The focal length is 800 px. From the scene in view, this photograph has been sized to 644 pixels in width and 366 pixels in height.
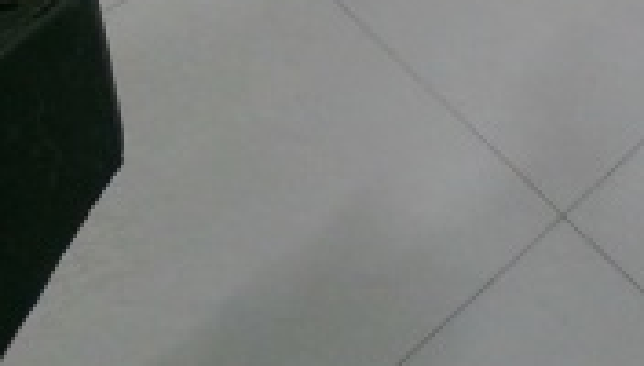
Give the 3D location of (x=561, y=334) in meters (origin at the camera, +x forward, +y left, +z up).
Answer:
(0.133, -0.040, -0.025)

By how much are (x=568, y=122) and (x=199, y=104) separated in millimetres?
72

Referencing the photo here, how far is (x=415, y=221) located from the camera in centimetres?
14.3

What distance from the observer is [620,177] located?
0.479ft

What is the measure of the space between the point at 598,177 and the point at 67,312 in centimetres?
9.6

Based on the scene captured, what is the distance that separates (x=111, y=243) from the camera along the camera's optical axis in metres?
0.143

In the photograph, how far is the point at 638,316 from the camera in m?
0.134

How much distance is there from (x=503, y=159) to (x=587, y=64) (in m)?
0.030

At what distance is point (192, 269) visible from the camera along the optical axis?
140mm

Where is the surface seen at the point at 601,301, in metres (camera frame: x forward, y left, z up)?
(0.136, -0.048, -0.020)

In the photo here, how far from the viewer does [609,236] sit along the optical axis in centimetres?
14.1

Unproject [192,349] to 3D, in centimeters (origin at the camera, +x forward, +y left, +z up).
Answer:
(13.4, 2.0, -2.6)

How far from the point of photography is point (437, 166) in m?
0.148

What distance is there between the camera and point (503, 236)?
5.57 inches

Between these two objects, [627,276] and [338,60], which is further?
[338,60]

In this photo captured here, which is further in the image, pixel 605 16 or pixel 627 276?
pixel 605 16

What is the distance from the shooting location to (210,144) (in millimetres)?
151

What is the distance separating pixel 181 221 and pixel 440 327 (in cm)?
4.9

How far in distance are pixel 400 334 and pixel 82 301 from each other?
0.173 ft

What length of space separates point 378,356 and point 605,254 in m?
0.044
